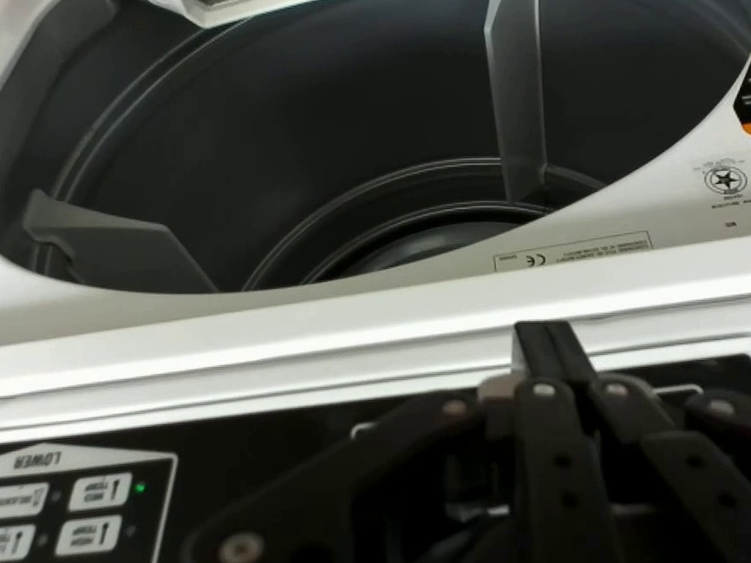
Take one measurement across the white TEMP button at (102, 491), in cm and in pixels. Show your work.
Actual size ≈ 2.3 cm
Endpoints: (70, 495), (129, 488)
Size in the image = sqrt((129 - 70)^2 + (495 - 488)^2) = 59 px
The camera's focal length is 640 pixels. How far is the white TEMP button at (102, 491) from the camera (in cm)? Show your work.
Distance = focal length * actual size / size in the image = 640 * 2.3 / 59 = 24.9 cm
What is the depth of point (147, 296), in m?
0.31
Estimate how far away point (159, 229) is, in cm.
62.4
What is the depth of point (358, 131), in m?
0.94
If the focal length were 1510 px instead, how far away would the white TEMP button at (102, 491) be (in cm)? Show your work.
Distance = focal length * actual size / size in the image = 1510 * 2.3 / 59 = 58.9 cm
